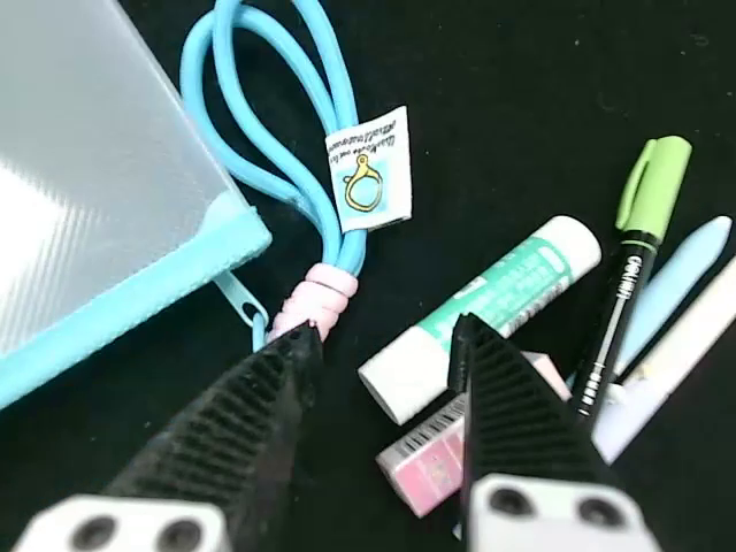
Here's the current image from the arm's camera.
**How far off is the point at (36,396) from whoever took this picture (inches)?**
5.6 in

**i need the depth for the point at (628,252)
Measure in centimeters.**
17.0 cm

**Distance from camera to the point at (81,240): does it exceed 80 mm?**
yes

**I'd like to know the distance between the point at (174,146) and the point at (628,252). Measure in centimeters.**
14.6 cm

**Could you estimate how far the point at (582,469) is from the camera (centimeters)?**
8.3 cm

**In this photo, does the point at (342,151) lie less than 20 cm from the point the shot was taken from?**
yes

